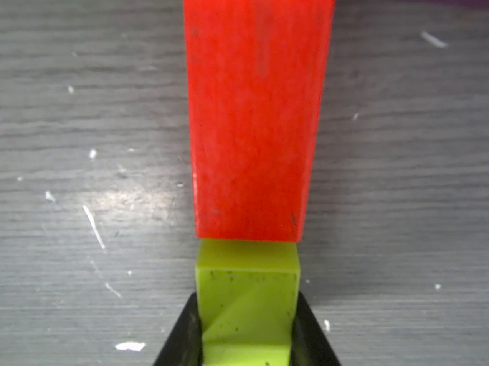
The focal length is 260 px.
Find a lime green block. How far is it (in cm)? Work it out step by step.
Location: (248, 274)
Edge pixels: (199, 312), (294, 312)
Apparent span = 294 - 199 = 95 px
Actual span ~ 2.8 cm
Distance = focal length * actual span / apparent span = 260 * 2.8 / 95 = 7.7 cm
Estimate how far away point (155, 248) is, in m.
0.09
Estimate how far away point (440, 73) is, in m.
0.06
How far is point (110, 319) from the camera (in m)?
0.10
